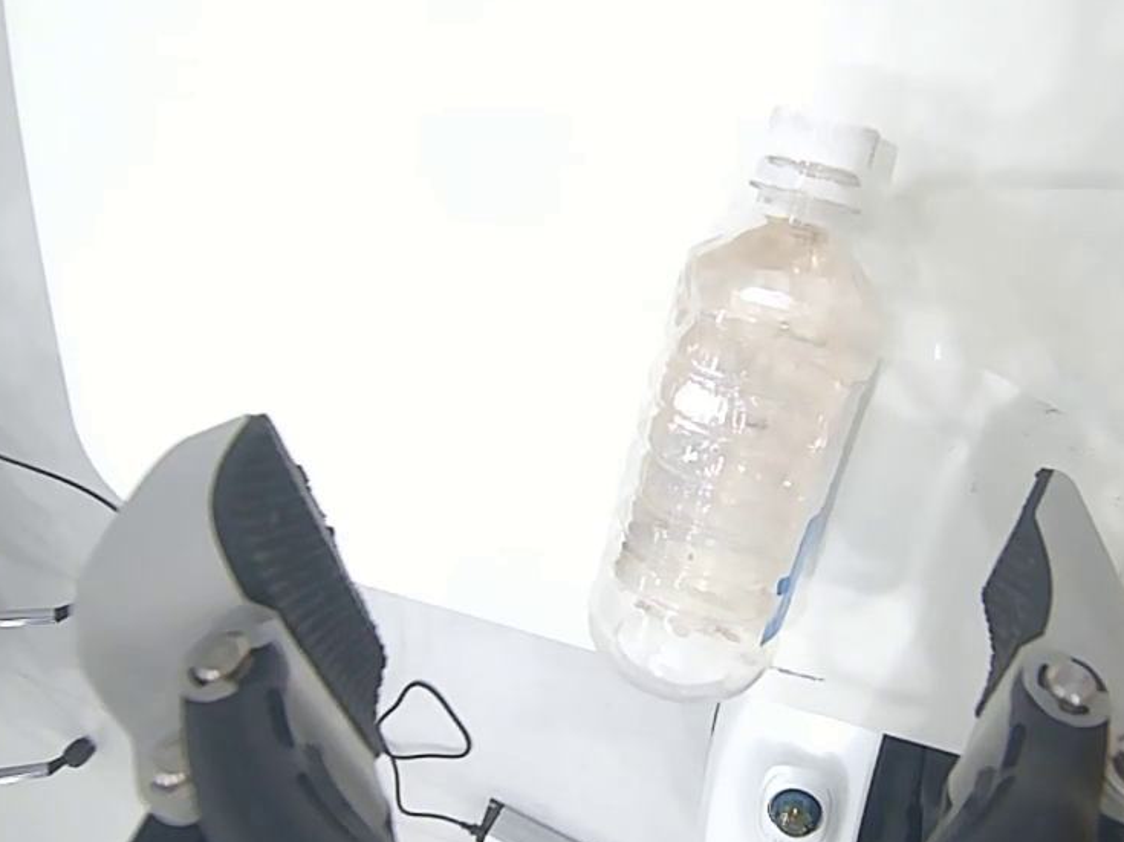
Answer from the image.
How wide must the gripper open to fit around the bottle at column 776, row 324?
58 millimeters
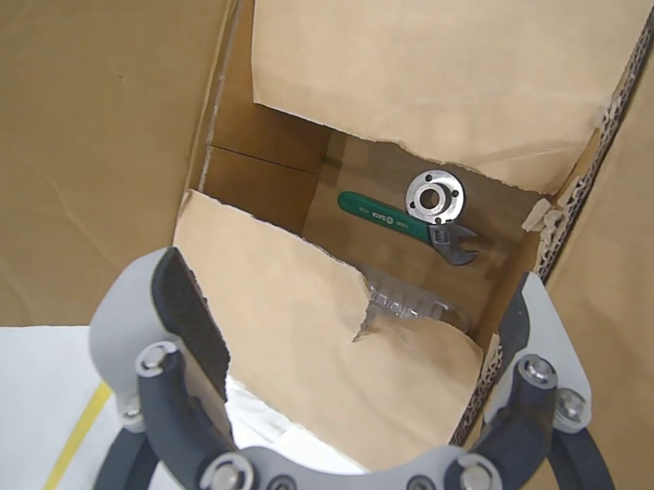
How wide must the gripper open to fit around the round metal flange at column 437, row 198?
56 millimeters
